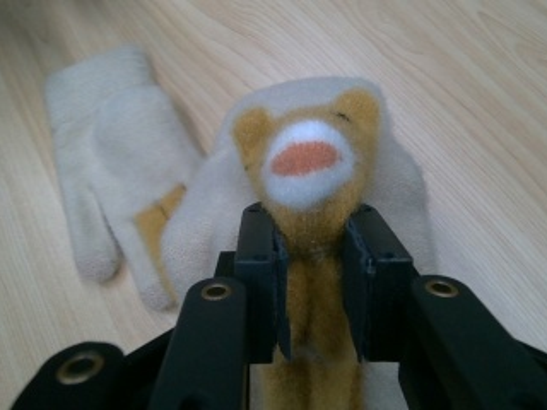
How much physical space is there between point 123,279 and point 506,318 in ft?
0.724

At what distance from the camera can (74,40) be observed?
0.300m

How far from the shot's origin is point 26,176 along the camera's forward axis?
25.6 cm

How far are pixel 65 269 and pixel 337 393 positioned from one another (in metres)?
0.204

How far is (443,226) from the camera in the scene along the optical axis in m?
0.224

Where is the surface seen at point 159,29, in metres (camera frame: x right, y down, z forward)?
(-0.091, -0.141, 0.297)

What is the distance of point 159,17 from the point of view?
0.302 m

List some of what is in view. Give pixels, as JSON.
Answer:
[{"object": "animal-faced glove", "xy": [311, 163]}]

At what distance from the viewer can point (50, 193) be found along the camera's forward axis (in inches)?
9.82

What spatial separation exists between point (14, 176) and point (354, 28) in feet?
0.885

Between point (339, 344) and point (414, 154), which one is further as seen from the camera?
point (414, 154)

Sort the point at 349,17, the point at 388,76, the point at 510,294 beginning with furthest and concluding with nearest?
the point at 349,17 > the point at 388,76 > the point at 510,294

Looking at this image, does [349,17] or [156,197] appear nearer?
[156,197]

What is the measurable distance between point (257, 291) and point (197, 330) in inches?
0.66

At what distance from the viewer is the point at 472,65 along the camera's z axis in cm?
26.4

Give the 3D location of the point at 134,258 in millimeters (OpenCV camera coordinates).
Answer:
(-82, 32, 220)

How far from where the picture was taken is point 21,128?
27.1cm

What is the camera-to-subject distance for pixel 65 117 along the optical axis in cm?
25.3
